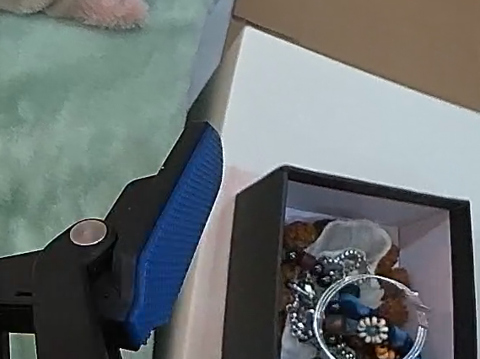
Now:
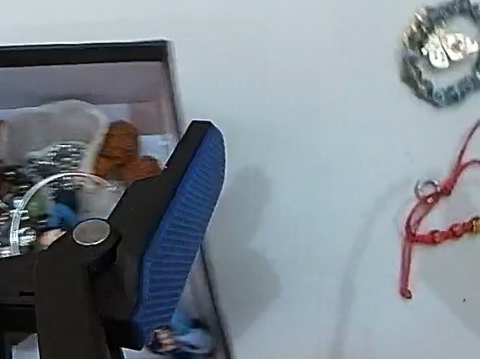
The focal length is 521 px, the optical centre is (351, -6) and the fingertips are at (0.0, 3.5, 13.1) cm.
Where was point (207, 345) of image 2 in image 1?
out of view
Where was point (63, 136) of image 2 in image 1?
[353, 245]
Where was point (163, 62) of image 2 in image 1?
[445, 210]
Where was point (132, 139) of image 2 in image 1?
[394, 254]
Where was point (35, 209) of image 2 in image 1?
[334, 297]
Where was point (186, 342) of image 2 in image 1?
out of view
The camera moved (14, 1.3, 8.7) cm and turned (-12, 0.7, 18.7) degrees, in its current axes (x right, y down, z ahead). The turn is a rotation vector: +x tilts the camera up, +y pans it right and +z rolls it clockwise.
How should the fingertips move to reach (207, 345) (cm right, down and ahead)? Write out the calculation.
In image 1: out of view, so can't triangulate
Depth ≈ 13.4 cm
Right of the camera ≈ -4.6 cm
Down from the camera ≈ 11.2 cm
Offset = (right, down, depth) - fingertips = (-4.6, 11.2, 13.4) - (0.0, 3.5, 13.1) = (-4.6, 7.7, 0.3) cm
Between the fingers? no
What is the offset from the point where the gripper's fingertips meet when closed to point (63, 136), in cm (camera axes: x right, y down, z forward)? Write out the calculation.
In image 1: (353, 245)
Lens distortion: too large to triangulate
Depth ≈ 16.9 cm
Right of the camera ≈ -10.8 cm
Down from the camera ≈ 5.4 cm
Offset = (right, down, depth) - fingertips = (-10.8, 5.4, 16.9) - (0.0, 3.5, 13.1) = (-10.8, 1.9, 3.8) cm
Between the fingers? no
